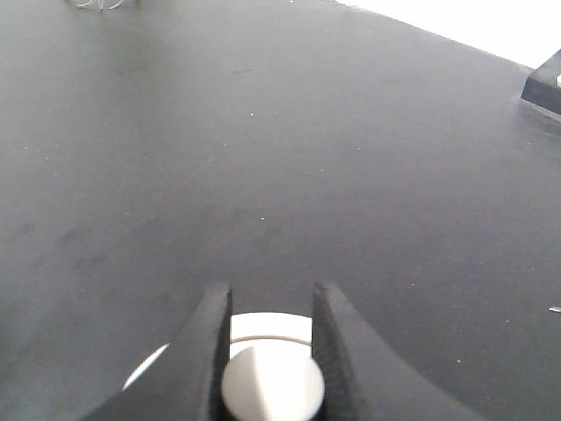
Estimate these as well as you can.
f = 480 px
**Question:** Estimate the camera's range to the surface at (221, 382).
**Answer:** I'd estimate 88 millimeters.

**Question:** How much more remote from the camera is the surface at (515, 175) than the surface at (399, 217)?
**Answer:** The gap is 50 millimeters.

**Question:** Depth of the surface at (67, 299) from the viewer?
**Answer:** The depth is 268 millimeters.

**Question:** i need the depth for the surface at (356, 224)
**Answer:** It's about 323 millimeters away.

**Question:** Is the surface at (495, 195) nearer to the point the photo was taken from than the surface at (311, 116)? Return a boolean.
**Answer:** true

